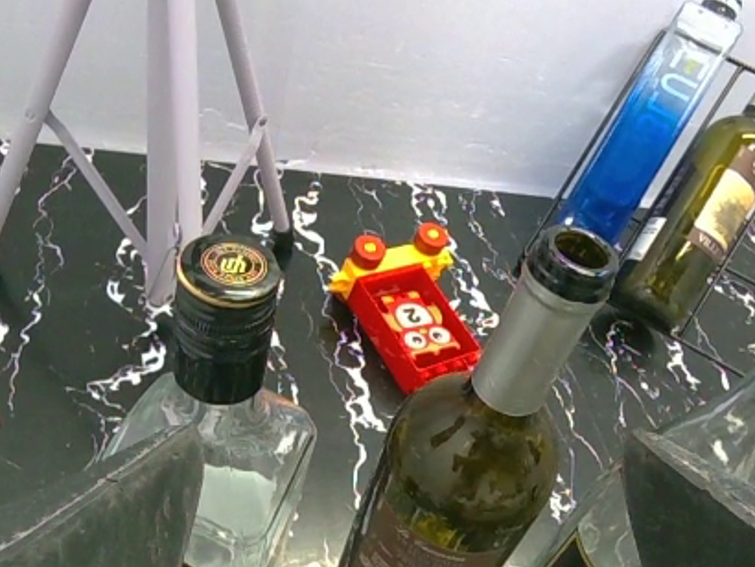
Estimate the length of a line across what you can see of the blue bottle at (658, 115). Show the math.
Physical size: about 6.0 cm
Edge pixels: (626, 95), (681, 129)
Apparent size = sqrt((681 - 626)^2 + (129 - 95)^2) = 65 px
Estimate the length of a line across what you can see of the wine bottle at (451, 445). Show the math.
Physical size: about 7.0 cm
Edge pixels: (392, 422), (551, 486)
Apparent size = sqrt((551 - 392)^2 + (486 - 422)^2) = 171 px
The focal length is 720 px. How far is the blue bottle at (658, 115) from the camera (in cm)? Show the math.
Distance from the camera = focal length * physical size / apparent size = 720 * 6.0 / 65 = 66.5 cm
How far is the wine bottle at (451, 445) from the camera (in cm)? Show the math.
Distance from the camera = focal length * physical size / apparent size = 720 * 7.0 / 171 = 29.5 cm
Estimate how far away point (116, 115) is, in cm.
66.3
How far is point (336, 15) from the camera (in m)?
0.645
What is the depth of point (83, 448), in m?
0.460
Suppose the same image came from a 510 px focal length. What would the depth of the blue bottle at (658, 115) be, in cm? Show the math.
Distance from the camera = focal length * physical size / apparent size = 510 * 6.0 / 65 = 47.1 cm
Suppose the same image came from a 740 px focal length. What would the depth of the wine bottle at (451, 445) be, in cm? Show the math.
Distance from the camera = focal length * physical size / apparent size = 740 * 7.0 / 171 = 30.3 cm
